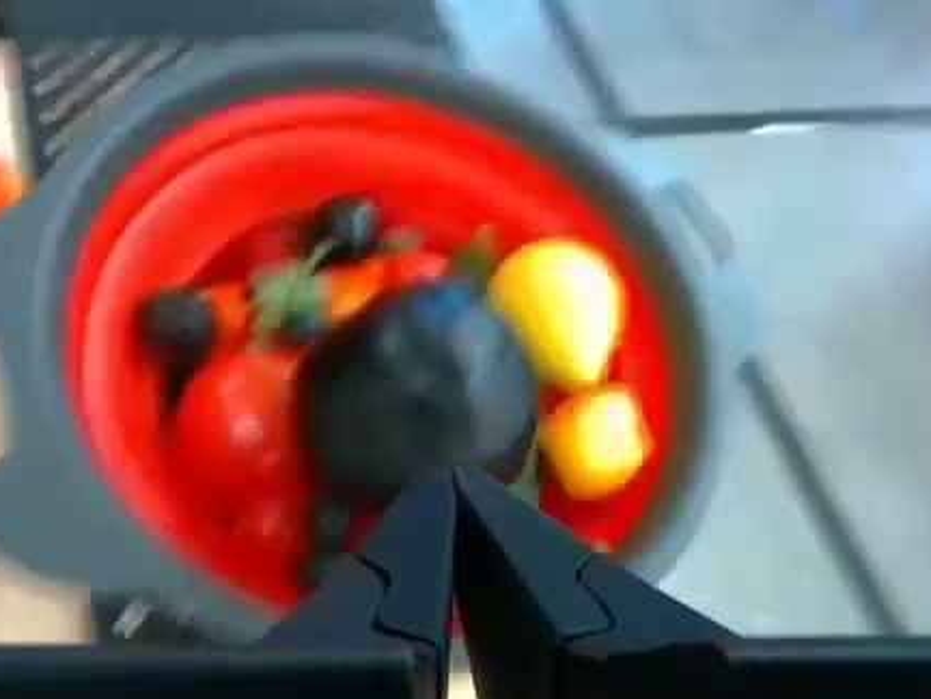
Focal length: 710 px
If the robot picked up the yellow fruit located at column 552, row 290, which horizontal direction would it need to carry it to reach the dark round fruit located at column 350, row 214?
Left.
Is the dark round fruit located at column 350, row 214 small enough across to fit between gripper fingers set to 9 mm?
No.
